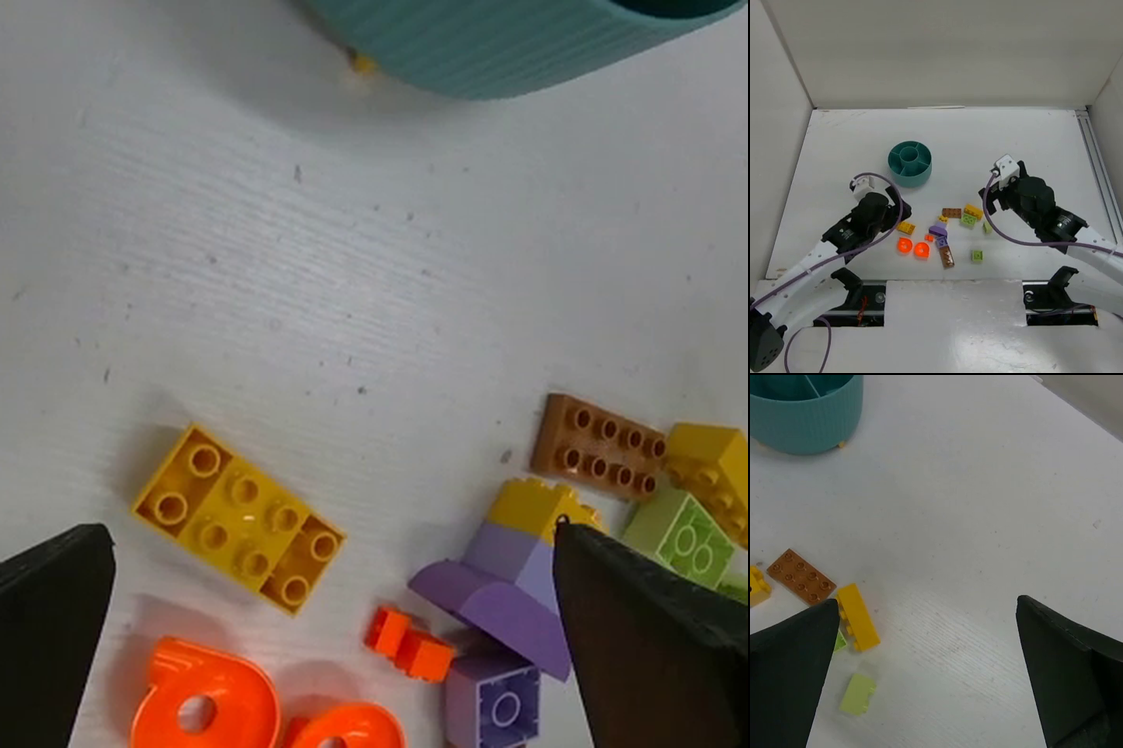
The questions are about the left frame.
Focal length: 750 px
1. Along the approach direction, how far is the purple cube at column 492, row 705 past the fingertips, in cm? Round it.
2 cm
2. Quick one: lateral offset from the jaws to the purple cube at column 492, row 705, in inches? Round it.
Right: 2 in
